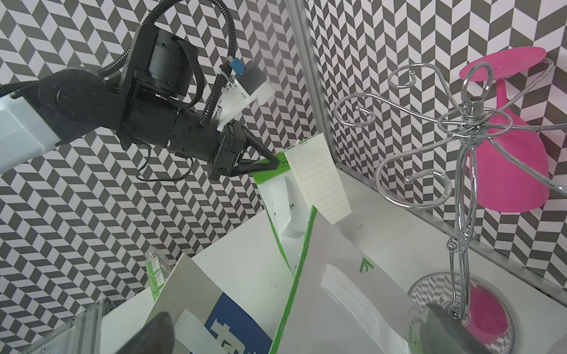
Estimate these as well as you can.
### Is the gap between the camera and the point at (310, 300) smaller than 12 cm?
No.

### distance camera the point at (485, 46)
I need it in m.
The camera is 0.353 m from the point at (485, 46).

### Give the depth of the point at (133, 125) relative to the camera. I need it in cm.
Roughly 32.4 cm from the viewpoint.

